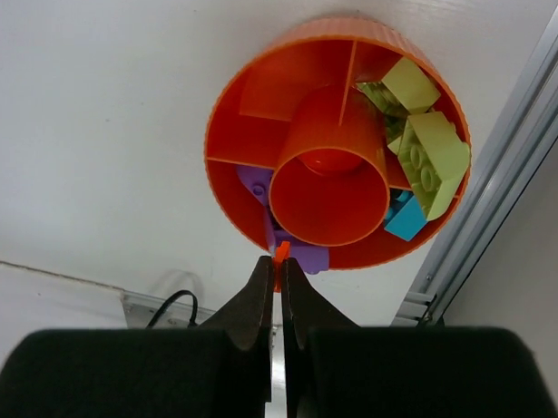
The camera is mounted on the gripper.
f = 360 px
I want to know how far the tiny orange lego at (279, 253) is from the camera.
roughly 5.6 inches

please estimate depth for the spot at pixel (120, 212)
roughly 14.9 inches

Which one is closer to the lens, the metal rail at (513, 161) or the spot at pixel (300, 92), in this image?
the spot at pixel (300, 92)

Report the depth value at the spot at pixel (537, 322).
roughly 11.1 inches

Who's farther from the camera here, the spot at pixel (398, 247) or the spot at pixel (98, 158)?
the spot at pixel (98, 158)

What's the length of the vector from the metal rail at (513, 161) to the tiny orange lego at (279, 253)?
roughly 10.4 inches

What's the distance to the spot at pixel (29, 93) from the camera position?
roughly 12.3 inches

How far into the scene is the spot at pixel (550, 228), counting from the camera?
roughly 11.4 inches

